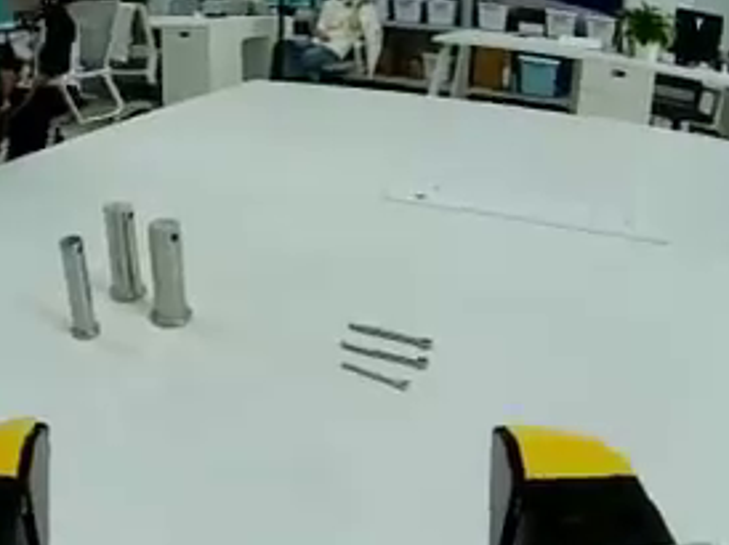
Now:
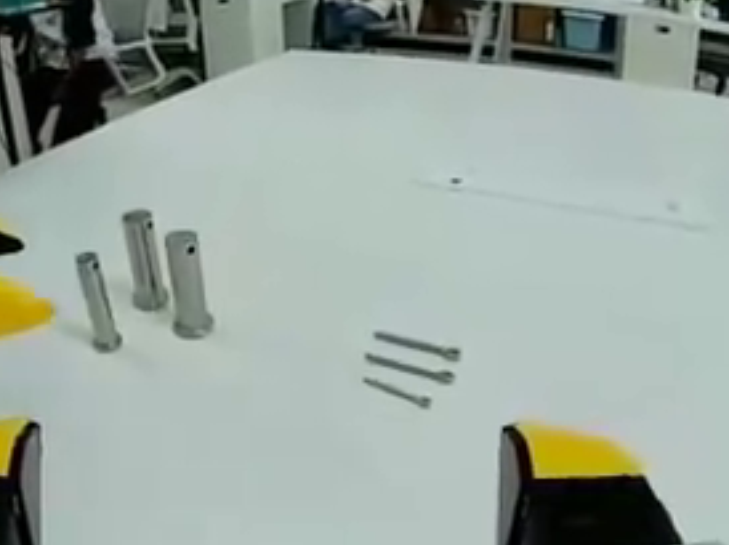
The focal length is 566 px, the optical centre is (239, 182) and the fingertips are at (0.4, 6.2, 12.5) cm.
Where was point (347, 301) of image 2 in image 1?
[321, 298]
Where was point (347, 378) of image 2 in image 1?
[325, 366]
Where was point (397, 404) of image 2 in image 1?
[375, 388]
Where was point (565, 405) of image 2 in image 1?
[543, 396]
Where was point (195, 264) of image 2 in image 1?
[177, 253]
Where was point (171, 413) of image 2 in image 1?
[153, 395]
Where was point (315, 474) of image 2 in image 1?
[299, 451]
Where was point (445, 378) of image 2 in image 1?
[420, 364]
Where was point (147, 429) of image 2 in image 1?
[130, 410]
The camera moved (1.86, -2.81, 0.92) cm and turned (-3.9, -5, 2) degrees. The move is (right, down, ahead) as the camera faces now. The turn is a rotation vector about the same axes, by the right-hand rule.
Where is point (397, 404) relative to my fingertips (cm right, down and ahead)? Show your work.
In image 1: (375, 388)
Lens distortion: too large to triangulate
Estimated depth ≈ 26.6 cm
Right of the camera ≈ 8.1 cm
Down from the camera ≈ 11.4 cm
Offset = (right, down, depth) − fingertips = (8.1, 11.4, 26.6) − (0.4, 6.2, 12.5) = (7.7, 5.2, 14.1) cm
Is that point where the fingertips would close? no
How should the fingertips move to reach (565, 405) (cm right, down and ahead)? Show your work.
In image 1: (543, 396)
Lens distortion: too large to triangulate
Estimated depth ≈ 24.3 cm
Right of the camera ≈ 17.0 cm
Down from the camera ≈ 11.7 cm
Offset = (right, down, depth) − fingertips = (17.0, 11.7, 24.3) − (0.4, 6.2, 12.5) = (16.6, 5.5, 11.8) cm
Is that point where the fingertips would close? no
